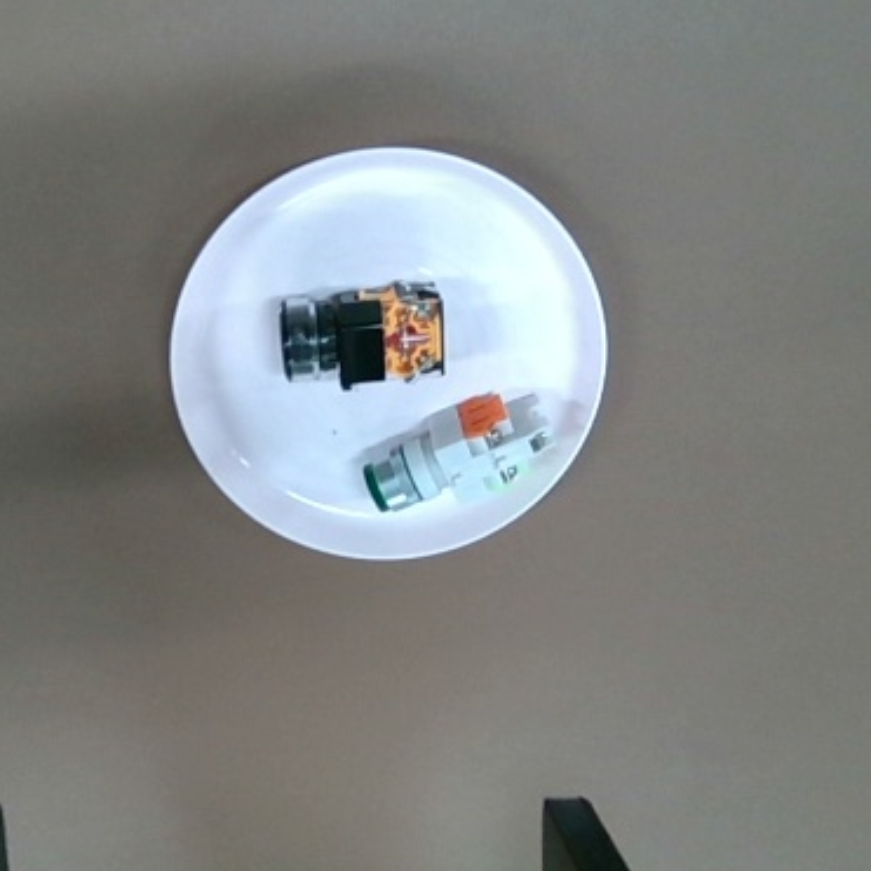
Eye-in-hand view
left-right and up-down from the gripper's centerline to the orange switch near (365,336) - Right 0.025 m and up 0.096 m.
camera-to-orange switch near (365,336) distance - 0.366 m.
